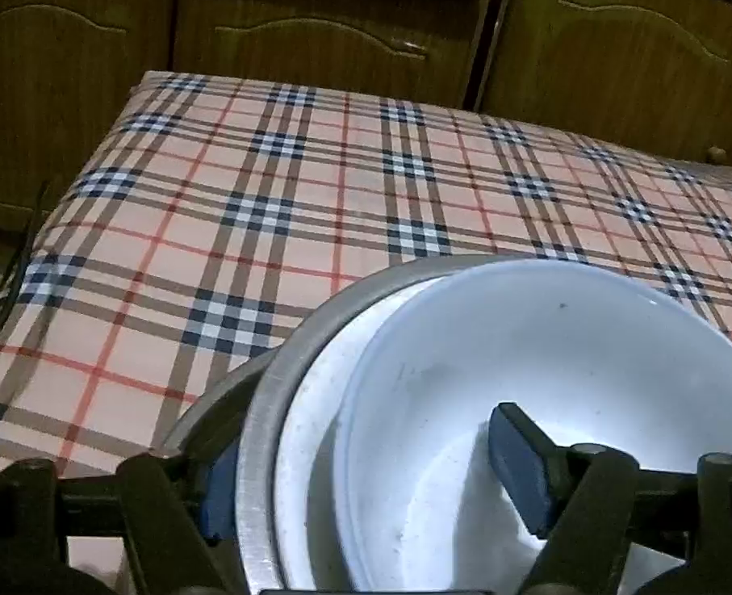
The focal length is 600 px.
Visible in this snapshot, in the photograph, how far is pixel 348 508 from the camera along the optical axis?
97 millimetres

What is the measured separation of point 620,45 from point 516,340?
641 mm

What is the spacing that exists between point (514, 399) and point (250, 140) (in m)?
0.329

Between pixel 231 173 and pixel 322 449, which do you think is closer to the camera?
pixel 322 449

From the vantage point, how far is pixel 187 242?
0.315 m

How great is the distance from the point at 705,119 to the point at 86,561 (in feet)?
2.686

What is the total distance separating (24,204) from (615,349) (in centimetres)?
86.3

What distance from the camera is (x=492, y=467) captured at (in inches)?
5.65

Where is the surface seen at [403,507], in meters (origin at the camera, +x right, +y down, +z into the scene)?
(0.008, 0.047, 0.130)

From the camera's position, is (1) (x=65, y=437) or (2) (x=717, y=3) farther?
(2) (x=717, y=3)

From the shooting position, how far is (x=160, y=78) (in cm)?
50.8

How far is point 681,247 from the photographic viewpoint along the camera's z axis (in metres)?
0.435

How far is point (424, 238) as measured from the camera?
367 millimetres

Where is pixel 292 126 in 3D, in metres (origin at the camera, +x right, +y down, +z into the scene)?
(-0.059, -0.135, 0.462)

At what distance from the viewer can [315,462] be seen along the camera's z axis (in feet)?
0.352

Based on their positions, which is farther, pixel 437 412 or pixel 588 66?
pixel 588 66

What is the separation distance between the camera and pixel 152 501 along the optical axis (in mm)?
84

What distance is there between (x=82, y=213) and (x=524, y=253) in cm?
27.1

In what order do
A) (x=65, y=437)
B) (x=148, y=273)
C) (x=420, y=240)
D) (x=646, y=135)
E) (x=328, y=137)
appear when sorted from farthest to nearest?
1. (x=646, y=135)
2. (x=328, y=137)
3. (x=420, y=240)
4. (x=148, y=273)
5. (x=65, y=437)

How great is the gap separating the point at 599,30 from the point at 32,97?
72.6 centimetres

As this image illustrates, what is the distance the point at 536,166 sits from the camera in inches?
19.22

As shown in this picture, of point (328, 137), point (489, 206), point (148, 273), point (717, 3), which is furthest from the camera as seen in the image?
point (717, 3)

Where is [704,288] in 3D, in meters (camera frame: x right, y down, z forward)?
(0.246, -0.006, 0.390)
